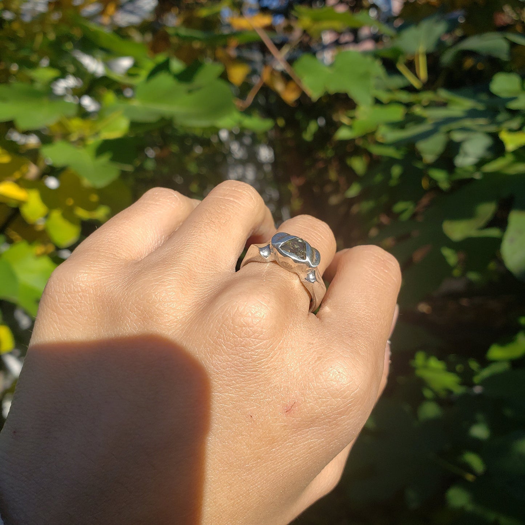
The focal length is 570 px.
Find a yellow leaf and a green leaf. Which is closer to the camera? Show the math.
Yellow leaf: pixel (250, 21), depth ~ 65.9 cm
Green leaf: pixel (179, 102), depth ~ 52.1 cm
Depths: 52.1 < 65.9
Answer: green leaf
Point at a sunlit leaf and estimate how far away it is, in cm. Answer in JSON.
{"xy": [83, 162], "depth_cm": 47.4}
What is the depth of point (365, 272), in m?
0.384
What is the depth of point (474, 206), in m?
0.466
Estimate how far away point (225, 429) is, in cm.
32.2
